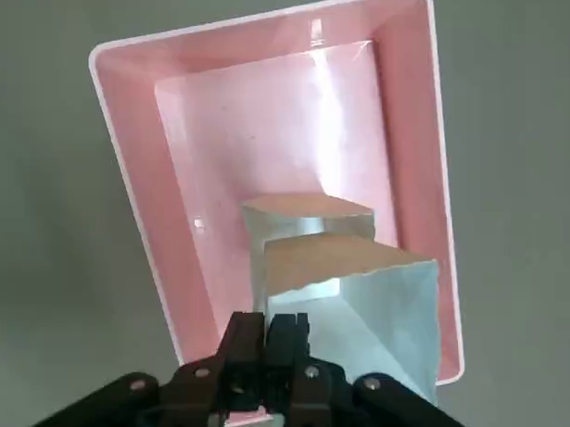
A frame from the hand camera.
Query: Estimate the camera's range to the pink tray seen at 131,180. Give it in centimetres.
Result: 26.7 cm.
Query: Estimate the camera's range to the point at 66,200. Give it in centimetres.
Result: 36.7 cm.
Query: Estimate the camera's range to the point at 368,167. Give it in centimetres.
Result: 36.8 cm.
